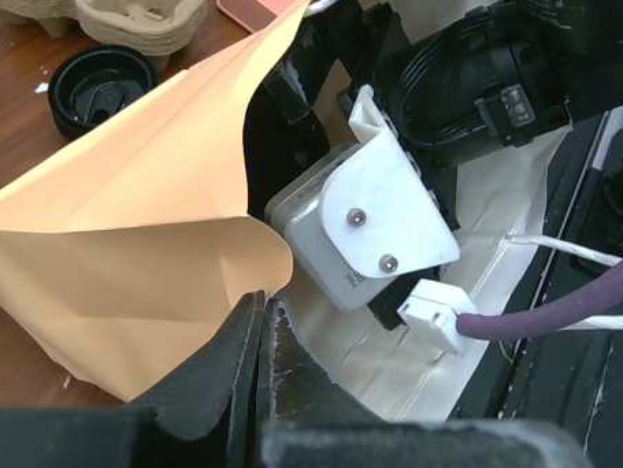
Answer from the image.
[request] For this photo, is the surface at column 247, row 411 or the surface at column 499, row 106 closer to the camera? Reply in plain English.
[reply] The surface at column 247, row 411, by the look of it.
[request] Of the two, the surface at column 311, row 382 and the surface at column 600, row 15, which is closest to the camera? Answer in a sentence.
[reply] I'd say the surface at column 311, row 382.
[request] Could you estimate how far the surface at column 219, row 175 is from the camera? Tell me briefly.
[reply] Estimated at 131 mm.
